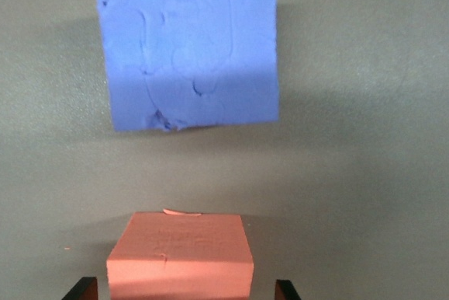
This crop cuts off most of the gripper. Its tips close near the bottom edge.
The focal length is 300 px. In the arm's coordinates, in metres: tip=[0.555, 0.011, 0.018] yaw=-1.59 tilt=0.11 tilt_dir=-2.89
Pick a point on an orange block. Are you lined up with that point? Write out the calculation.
Orange block: pixel (180, 288)
Spot straight below the gripper: (186, 296)
Offset right in the image ≈ -0.001 m
Offset up in the image ≈ 0.026 m
Image right, in the arm's axes = (cos(yaw), sin(yaw)) = (cos(-1.59), sin(-1.59)) = (-0.019, -1.000)
Image up, in the arm's axes = (-sin(yaw), cos(yaw)) = (1.000, -0.019)
Move = offset right · image right + offset up · image up = -0.001 · (-0.019, -1.000) + 0.026 · (1.000, -0.019) = (0.026, 0.001) m
New position = tip + move = (0.555, 0.011) + (0.026, 0.001) = (0.581, 0.012) m
Distance to move = √(0.026² + 0.001²) = 0.026 m
Lined up (within 0.02 m)? 0.026 ≥ 0.02, so no
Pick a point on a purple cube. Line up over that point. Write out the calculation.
Purple cube: pixel (188, 59)
Spot straight below the gripper: (186, 296)
Offset right in the image ≈ 0.005 m
Offset up in the image ≈ 0.114 m
Image right, in the arm's axes = (cos(yaw), sin(yaw)) = (cos(-1.59), sin(-1.59)) = (-0.019, -1.000)
Image up, in the arm's axes = (-sin(yaw), cos(yaw)) = (1.000, -0.019)
Move = offset right · image right + offset up · image up = 0.005 · (-0.019, -1.000) + 0.114 · (1.000, -0.019) = (0.114, -0.007) m
New position = tip + move = (0.555, 0.011) + (0.114, -0.007) = (0.669, 0.004) m
Distance to move = √(0.114² + (-0.007)²) = 0.114 m
Already lined up (within 0.02 m)? 0.114 ≥ 0.02, so no
